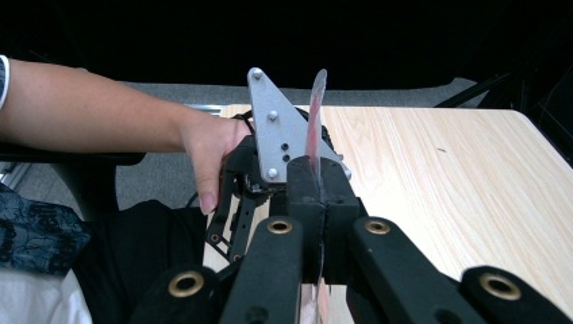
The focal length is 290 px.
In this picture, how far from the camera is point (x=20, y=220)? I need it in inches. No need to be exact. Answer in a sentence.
Seen from the camera, point (x=20, y=220) lies at a depth of 13 inches.
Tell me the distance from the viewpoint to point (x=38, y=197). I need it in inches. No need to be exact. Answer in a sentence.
The distance between the lens and point (x=38, y=197) is 45 inches.
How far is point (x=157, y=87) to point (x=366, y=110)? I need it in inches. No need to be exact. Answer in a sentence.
Going straight from point (x=157, y=87) to point (x=366, y=110) covers 47 inches.
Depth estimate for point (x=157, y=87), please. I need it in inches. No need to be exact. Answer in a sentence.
The depth of point (x=157, y=87) is 56 inches.
